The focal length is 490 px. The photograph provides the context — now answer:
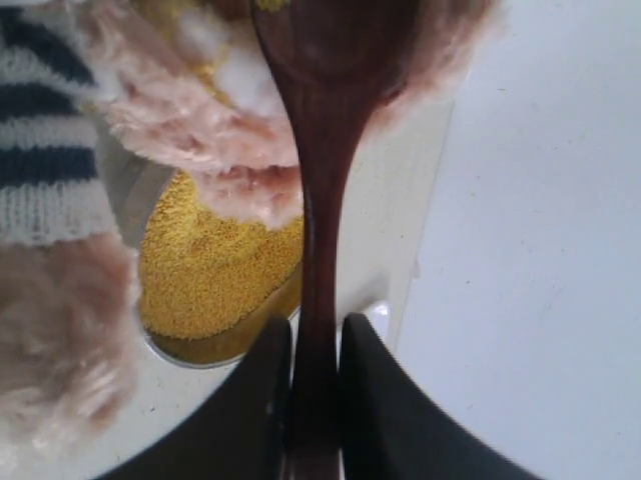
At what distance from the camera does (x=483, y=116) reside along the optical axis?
1.671 feet

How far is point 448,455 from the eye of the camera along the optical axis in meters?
0.07

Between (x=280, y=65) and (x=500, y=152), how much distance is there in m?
0.45

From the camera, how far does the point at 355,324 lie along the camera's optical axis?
112 millimetres

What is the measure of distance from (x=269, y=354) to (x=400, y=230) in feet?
1.46

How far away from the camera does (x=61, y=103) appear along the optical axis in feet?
0.37

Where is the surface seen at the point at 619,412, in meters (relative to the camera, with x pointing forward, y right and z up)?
(0.467, 0.282, -0.181)

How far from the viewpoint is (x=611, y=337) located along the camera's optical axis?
0.46m

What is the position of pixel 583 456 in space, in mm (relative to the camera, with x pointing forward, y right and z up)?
(497, 264, -236)

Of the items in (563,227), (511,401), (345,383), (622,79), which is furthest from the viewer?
(511,401)

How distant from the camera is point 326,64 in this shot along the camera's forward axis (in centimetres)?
10.2

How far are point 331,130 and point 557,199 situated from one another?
435mm

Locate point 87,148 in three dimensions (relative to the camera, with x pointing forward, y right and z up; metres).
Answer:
(0.117, -0.054, 0.017)

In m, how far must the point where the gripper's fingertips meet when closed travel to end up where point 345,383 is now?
0.02

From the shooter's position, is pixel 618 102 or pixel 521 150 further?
pixel 521 150

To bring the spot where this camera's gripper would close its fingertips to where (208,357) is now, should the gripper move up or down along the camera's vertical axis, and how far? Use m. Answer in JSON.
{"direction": "down", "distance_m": 0.042}

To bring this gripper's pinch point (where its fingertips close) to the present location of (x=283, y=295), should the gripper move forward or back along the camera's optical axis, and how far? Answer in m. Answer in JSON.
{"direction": "forward", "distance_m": 0.191}

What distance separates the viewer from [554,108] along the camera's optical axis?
0.46 m

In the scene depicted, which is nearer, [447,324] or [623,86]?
[623,86]

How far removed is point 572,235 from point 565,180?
0.173 ft

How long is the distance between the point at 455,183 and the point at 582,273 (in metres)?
0.15

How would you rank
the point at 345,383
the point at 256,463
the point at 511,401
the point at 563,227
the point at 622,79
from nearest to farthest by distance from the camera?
1. the point at 256,463
2. the point at 345,383
3. the point at 622,79
4. the point at 563,227
5. the point at 511,401

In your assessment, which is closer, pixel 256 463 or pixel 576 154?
pixel 256 463

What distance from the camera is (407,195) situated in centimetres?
51.4

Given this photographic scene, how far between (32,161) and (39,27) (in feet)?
0.09

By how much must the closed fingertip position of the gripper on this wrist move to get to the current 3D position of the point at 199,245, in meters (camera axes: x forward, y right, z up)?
(0.141, -0.062, 0.018)

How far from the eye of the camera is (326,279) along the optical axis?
0.10 meters
